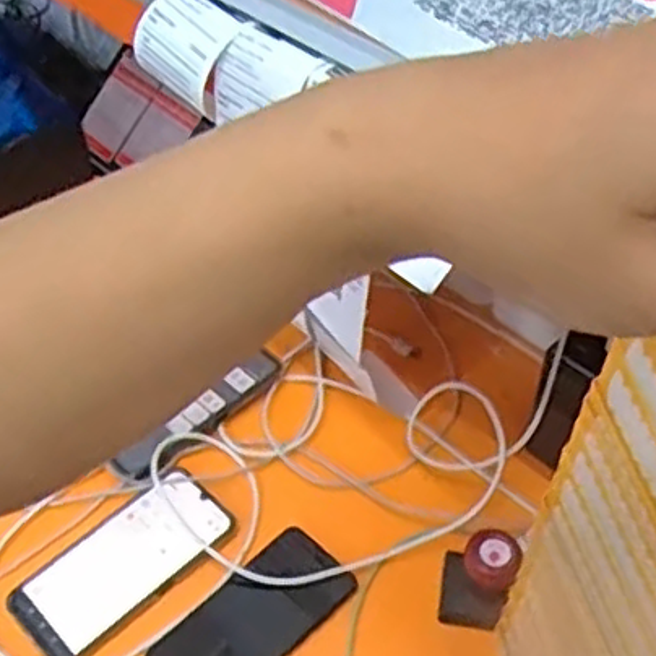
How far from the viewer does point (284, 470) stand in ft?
2.521

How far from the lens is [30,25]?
3.679 ft

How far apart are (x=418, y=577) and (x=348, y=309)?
8.11 inches

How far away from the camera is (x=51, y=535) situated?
2.383 ft

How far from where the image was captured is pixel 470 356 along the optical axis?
2.818ft

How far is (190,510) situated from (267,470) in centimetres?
7.3

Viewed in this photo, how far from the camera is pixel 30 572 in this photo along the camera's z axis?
0.712 m

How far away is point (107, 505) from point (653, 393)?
53.6 cm

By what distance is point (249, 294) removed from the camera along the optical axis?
25.9 centimetres

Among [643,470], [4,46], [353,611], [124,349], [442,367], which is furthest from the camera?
[4,46]

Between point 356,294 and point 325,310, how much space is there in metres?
0.035

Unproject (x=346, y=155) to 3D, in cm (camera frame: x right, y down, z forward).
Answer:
(0.4, -4.1, 22.1)

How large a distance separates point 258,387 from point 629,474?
0.508 m

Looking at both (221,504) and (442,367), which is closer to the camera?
(221,504)

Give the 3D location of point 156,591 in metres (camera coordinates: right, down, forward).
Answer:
(-0.130, 0.200, 0.698)

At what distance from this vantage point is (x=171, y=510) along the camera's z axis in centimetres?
74.0

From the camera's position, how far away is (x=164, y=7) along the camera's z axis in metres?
0.663

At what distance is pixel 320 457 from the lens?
77.3 cm

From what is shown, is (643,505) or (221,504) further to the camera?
(221,504)

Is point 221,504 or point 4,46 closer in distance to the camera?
point 221,504

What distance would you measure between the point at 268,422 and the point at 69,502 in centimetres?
17.8

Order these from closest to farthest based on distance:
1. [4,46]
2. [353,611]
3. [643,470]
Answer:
[643,470] → [353,611] → [4,46]

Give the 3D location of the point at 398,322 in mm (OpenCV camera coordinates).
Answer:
(65, -5, 867)
